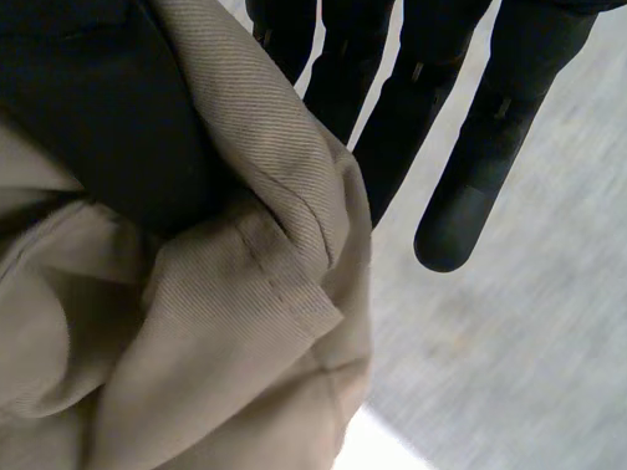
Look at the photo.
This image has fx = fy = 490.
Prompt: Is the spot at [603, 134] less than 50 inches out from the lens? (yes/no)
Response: yes

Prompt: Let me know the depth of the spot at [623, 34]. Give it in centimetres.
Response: 47

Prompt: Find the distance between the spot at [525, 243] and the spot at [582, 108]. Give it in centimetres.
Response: 14

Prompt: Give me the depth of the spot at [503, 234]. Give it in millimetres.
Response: 534

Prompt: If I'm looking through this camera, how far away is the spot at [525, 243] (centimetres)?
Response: 53

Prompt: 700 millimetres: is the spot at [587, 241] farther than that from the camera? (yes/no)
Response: no

